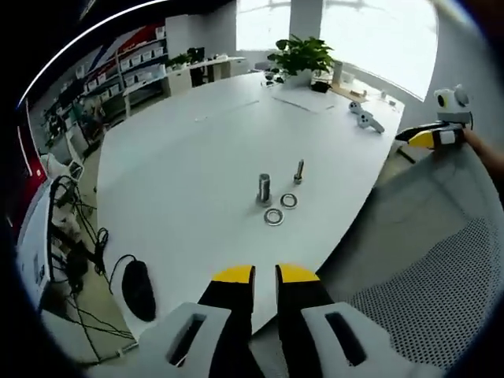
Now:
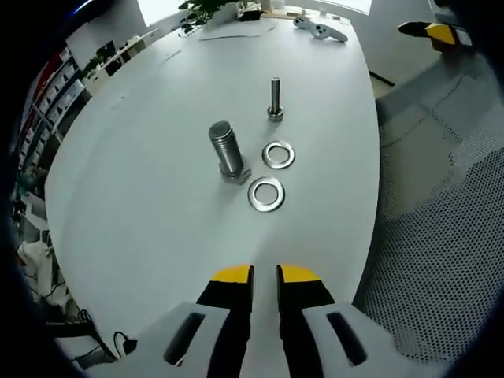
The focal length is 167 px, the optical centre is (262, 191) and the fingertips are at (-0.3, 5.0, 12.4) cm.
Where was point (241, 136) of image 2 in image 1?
[273, 184]
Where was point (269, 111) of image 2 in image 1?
[295, 176]
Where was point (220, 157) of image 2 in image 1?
[259, 190]
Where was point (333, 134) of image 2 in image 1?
[328, 201]
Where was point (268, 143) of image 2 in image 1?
[287, 194]
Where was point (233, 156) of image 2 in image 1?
[265, 192]
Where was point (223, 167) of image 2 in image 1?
[259, 195]
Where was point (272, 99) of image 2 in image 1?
[298, 170]
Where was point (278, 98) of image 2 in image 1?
[301, 171]
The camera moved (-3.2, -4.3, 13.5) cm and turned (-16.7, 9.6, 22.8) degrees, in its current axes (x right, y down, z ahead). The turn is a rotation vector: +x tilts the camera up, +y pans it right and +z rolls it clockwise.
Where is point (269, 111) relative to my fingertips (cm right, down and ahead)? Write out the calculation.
Same point in image 1: (295, 176)
Lens distortion: small
Corrected for the turn = (295, 176) rotated by (16.7, -9.6, -22.8) degrees = (250, 119)
Disparity in x = 250 - 269 = -19 px
Pixels from centre = 250 - 262 = -12 px
Depth = (focal length · move right - pixels from centre · move ahead) / disparity = (167 · (-3.2) - (-12) · 13.5) / (-19) = (-534.4 - (-162)) / (-19) = -372.4 / (-19) = 19.6 cm
Right of the camera ≈ 0.9 cm
Down from the camera ≈ -10.3 cm
Offset = (right, down, depth) - fingertips = (0.9, -10.3, 19.6) - (-0.3, 5.0, 12.4) = (1.2, -15.3, 7.2) cm
Between the fingers? no
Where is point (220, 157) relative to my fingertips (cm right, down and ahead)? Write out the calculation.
Same point in image 1: (259, 190)
Lens distortion: too large to triangulate
Estimated depth ≈ 13.7 cm
Right of the camera = (x - centre x) · depth / focal length = (220 - 262) · 13.7 / 167 = -3.4 cm
Down from the camera = (y - centre y) · depth / focal length = (157 - 191) · 13.7 / 167 = -2.8 cm
Offset = (right, down, depth) - fingertips = (-3.4, -2.8, 13.7) - (-0.3, 5.0, 12.4) = (-3.1, -7.8, 1.3) cm
Between the fingers? no
